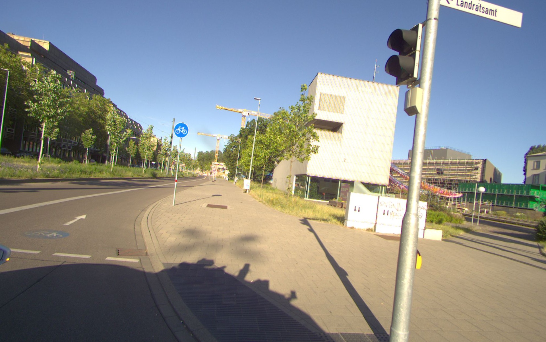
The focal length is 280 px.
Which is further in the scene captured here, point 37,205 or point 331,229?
point 331,229

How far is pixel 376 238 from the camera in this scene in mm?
9604

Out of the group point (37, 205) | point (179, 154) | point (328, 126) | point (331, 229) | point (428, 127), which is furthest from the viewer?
point (179, 154)

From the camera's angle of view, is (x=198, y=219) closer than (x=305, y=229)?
Yes

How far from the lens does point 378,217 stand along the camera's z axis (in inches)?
440

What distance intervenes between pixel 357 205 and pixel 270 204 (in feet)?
19.4

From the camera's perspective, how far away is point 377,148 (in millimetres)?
31461

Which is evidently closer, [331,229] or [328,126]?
[331,229]

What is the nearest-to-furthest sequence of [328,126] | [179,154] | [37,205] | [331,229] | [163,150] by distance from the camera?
[37,205] → [331,229] → [328,126] → [163,150] → [179,154]

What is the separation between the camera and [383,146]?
104 feet

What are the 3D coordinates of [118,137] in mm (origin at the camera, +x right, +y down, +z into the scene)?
(-13963, -3578, 25184)

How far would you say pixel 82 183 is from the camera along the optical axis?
1580 cm

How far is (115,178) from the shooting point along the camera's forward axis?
74.2 feet

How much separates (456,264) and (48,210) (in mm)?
10813

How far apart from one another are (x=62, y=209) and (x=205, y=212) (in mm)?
4298

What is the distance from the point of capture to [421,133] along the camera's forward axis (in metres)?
2.69

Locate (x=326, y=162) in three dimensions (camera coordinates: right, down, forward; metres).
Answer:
(5.79, -1.74, 30.90)

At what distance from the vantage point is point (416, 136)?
2745 millimetres

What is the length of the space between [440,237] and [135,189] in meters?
16.6

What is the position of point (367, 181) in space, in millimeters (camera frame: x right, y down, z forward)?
(10442, 268, 31313)

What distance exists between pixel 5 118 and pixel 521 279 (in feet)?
227

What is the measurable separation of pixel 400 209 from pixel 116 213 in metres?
10.2

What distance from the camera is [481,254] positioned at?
911cm
